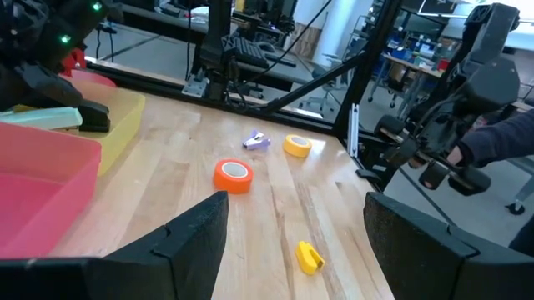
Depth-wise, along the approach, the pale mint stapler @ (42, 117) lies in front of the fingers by 25.2 centimeters.
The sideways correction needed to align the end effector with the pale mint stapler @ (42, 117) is 31.2 centimeters left.
